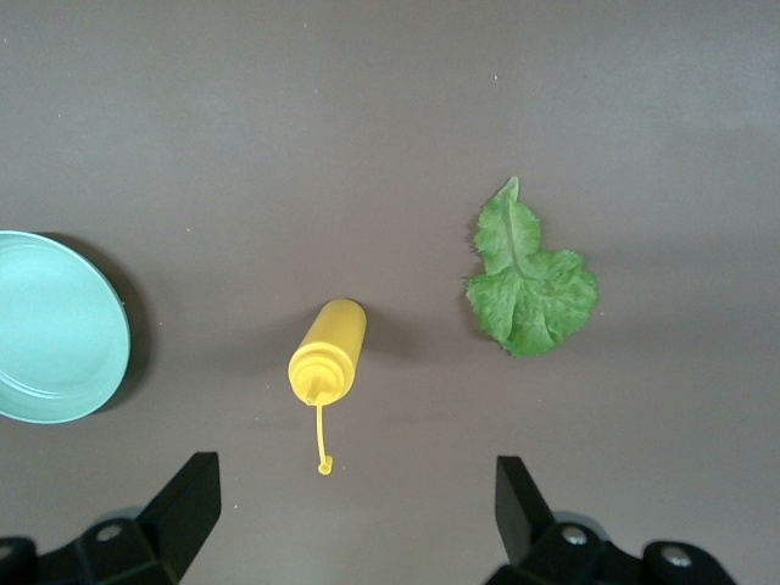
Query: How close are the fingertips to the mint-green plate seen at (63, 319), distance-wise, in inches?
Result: Close to 17.7 inches.
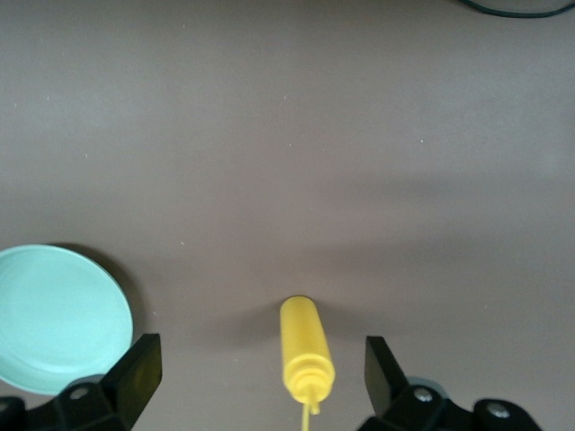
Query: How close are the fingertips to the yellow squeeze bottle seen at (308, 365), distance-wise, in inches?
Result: Close to 6.9 inches.
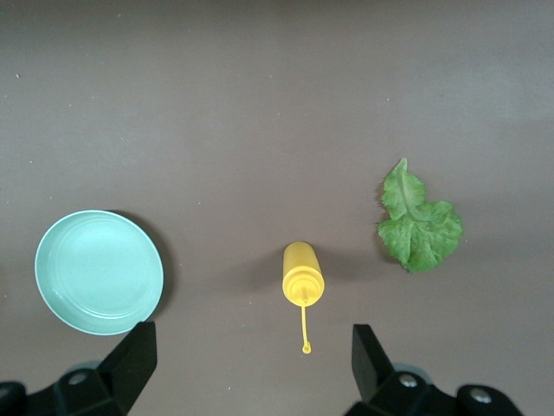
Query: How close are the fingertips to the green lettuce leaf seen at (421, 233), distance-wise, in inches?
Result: Close to 16.0 inches.
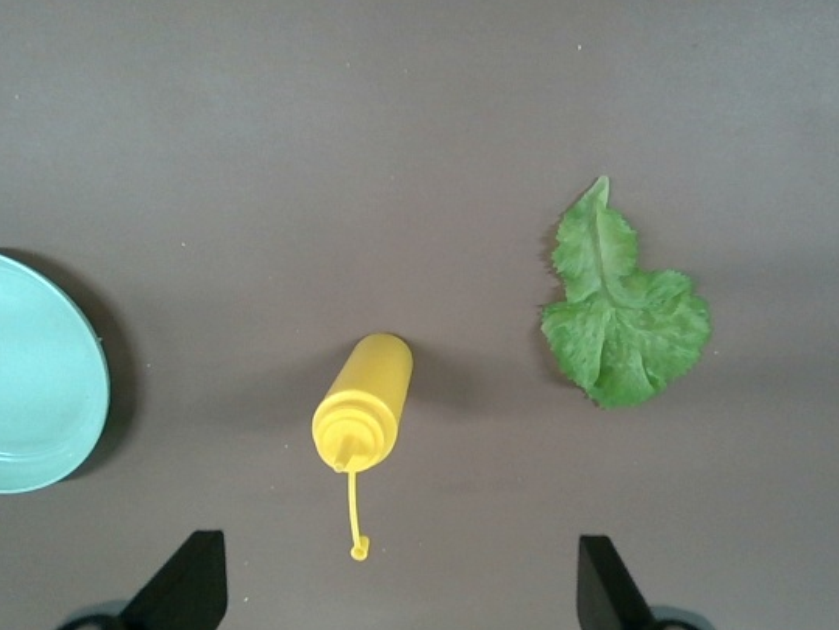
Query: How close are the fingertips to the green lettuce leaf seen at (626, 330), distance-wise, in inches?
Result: Close to 12.9 inches.
